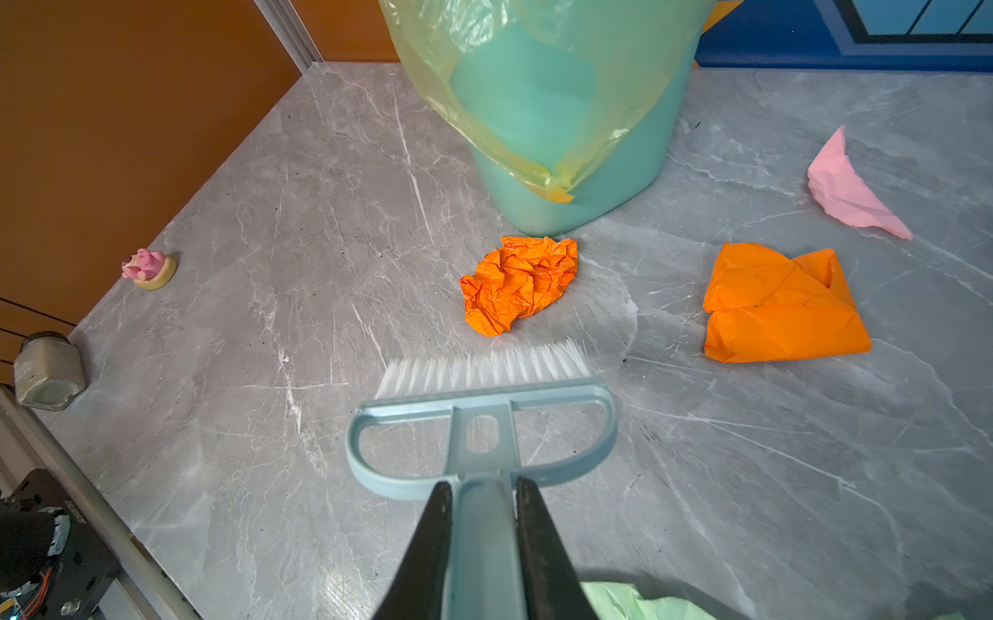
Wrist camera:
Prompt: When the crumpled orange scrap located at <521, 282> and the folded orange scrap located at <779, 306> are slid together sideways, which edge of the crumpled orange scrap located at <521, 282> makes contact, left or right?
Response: right

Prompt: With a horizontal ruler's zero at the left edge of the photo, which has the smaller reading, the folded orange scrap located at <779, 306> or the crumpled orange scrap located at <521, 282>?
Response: the crumpled orange scrap

